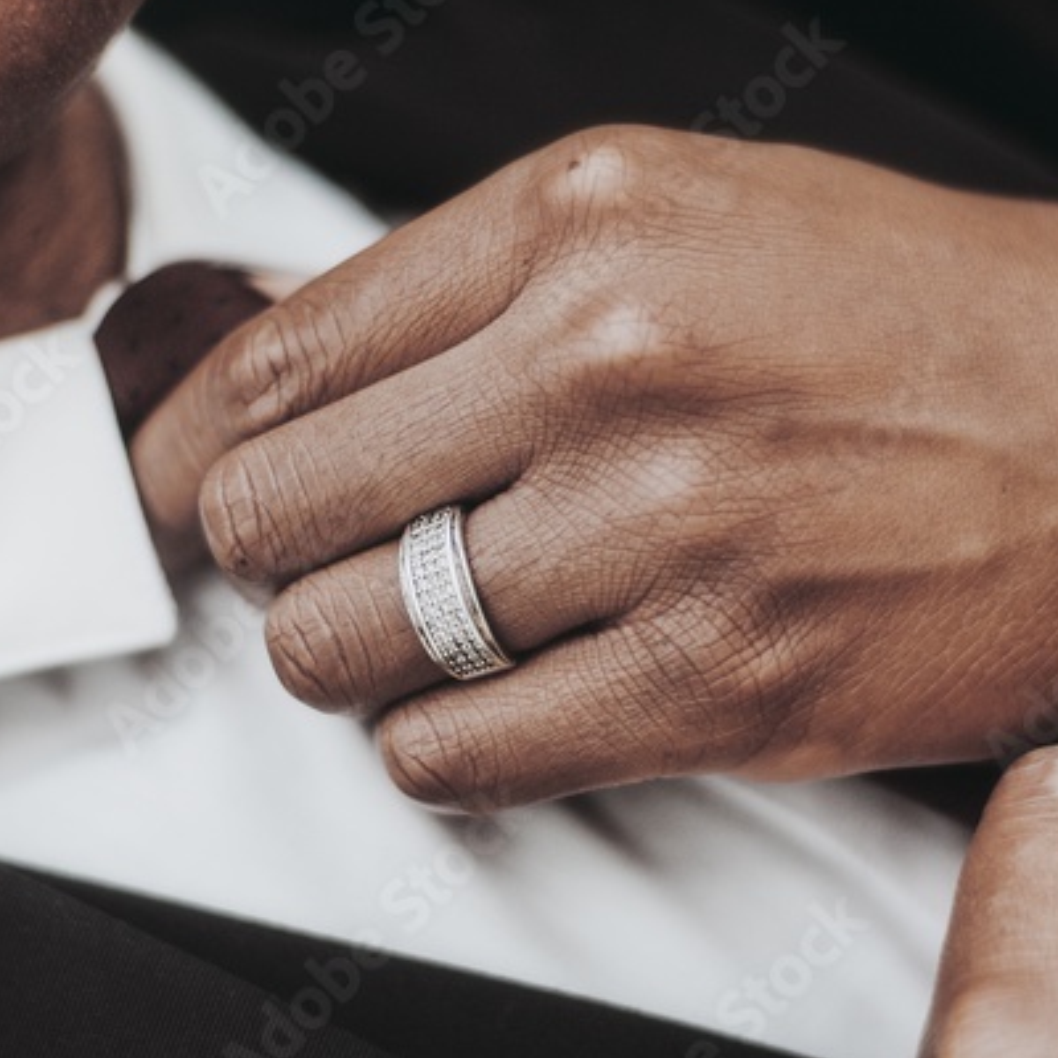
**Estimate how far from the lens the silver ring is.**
27.6 cm.

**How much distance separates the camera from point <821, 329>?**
28.3 cm.

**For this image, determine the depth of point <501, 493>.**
28.1 cm.

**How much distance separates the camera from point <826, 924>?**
31.3 cm.

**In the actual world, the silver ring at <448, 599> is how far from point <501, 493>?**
1.5 cm.

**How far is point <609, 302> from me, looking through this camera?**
27.5 cm.

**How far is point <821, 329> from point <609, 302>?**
2.7 cm.

